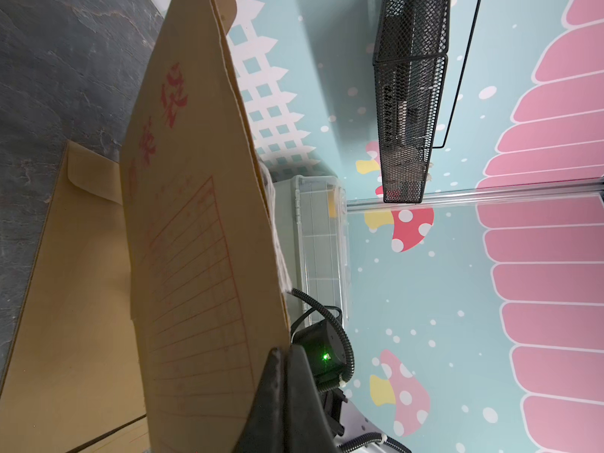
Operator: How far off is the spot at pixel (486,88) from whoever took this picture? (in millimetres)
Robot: 560 mm.
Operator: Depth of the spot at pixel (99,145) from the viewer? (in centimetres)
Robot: 29.0 cm.
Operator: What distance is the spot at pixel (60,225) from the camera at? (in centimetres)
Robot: 24.8 cm.
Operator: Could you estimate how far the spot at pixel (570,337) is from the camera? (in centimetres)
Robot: 70.6 cm.
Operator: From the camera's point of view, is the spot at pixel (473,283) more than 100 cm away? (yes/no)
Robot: No.
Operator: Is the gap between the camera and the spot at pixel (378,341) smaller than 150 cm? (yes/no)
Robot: Yes.
